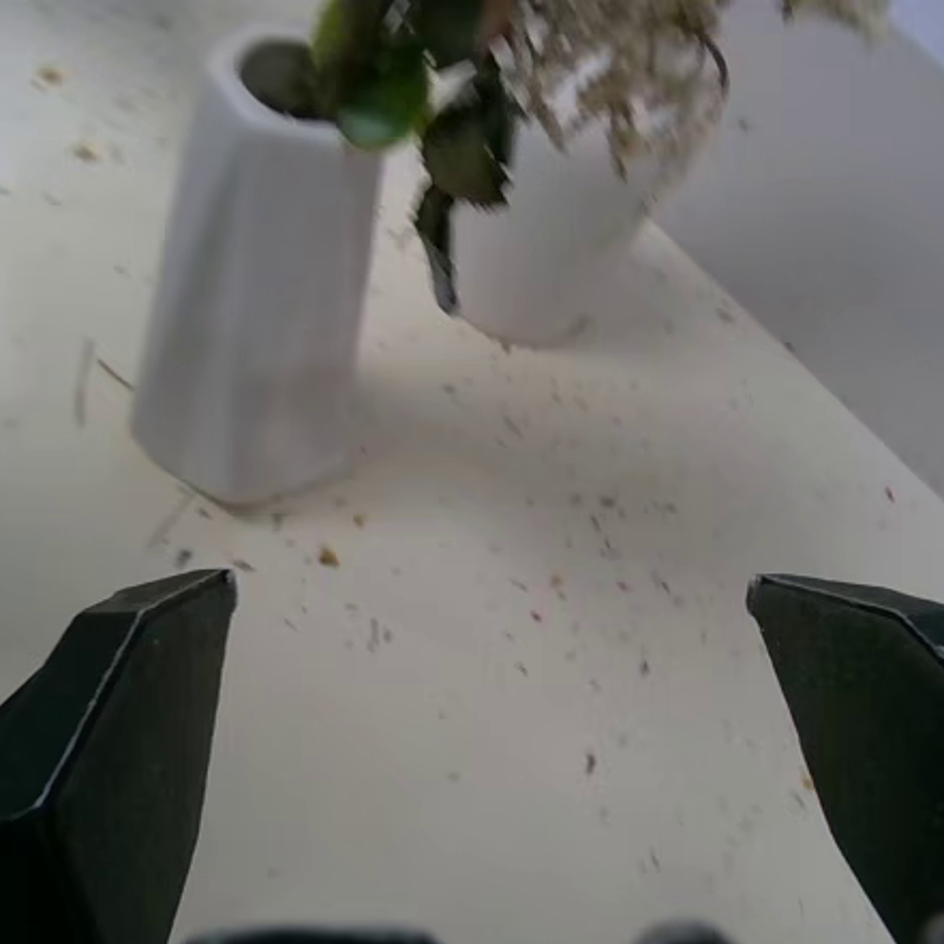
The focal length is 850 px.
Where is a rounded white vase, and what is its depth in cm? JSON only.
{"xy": [251, 352], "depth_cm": 23.5}
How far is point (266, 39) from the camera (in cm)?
19.7
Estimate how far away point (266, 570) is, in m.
0.292
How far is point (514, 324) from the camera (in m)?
0.371
